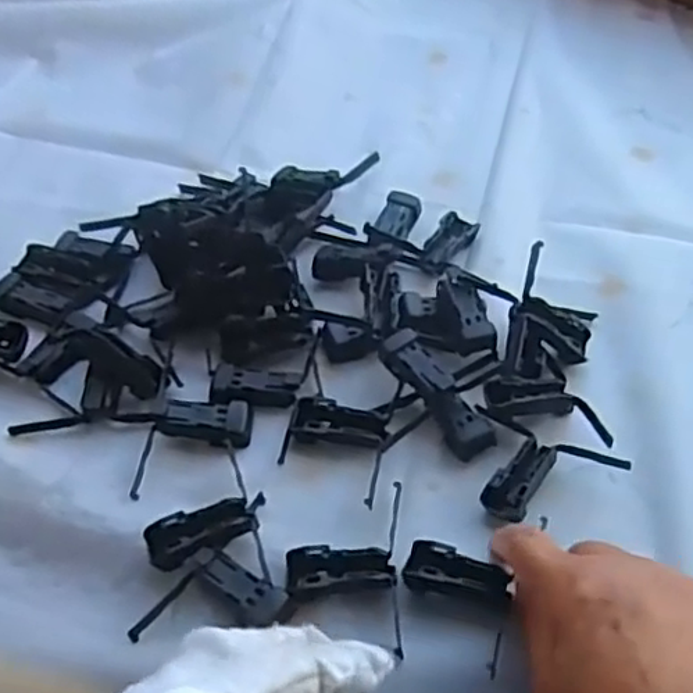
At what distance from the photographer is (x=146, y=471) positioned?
0.420m

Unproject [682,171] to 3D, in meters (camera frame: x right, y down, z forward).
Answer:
(0.223, -0.114, 0.541)

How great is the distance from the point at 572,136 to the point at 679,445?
0.254m

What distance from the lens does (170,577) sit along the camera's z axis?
14.98 inches

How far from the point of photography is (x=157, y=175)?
0.562 m

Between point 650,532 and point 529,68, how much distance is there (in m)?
0.375

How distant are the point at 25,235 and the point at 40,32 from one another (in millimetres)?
219

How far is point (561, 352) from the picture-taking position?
1.456ft

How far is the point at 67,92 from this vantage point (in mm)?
624

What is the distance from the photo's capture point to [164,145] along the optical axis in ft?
1.895

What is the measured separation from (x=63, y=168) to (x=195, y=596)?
31.5cm

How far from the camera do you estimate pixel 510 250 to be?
1.645 ft

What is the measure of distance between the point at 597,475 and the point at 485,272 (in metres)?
0.145

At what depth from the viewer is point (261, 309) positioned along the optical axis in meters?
0.475

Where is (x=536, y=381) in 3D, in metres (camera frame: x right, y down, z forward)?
(0.100, 0.019, 0.430)

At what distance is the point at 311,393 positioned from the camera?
439 mm

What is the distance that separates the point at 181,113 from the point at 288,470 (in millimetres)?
295

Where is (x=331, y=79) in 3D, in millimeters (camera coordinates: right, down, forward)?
(-7, -185, 609)
